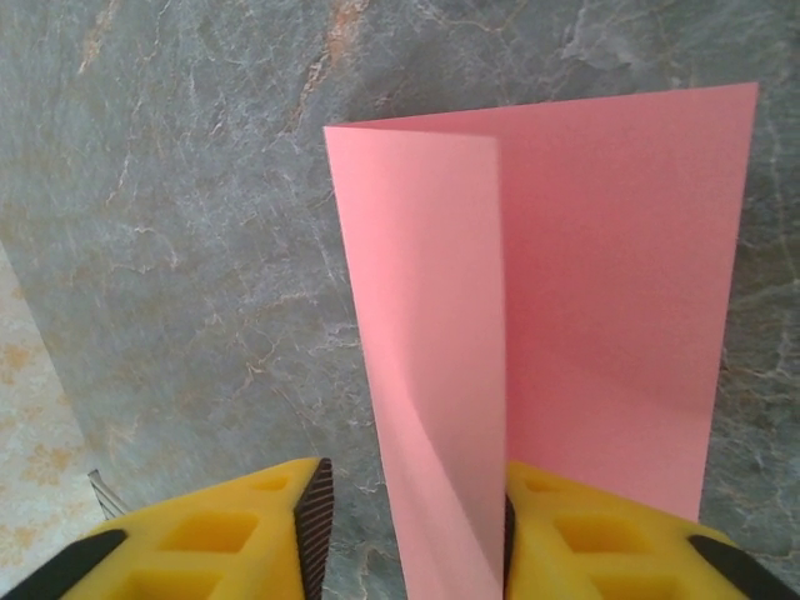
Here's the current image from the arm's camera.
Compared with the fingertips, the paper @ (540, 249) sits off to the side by 1.1 inches right.
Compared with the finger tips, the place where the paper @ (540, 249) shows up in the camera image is higher.
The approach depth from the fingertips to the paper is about 1.2 inches.
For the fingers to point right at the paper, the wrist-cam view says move up.
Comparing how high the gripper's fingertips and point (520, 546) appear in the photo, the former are higher.
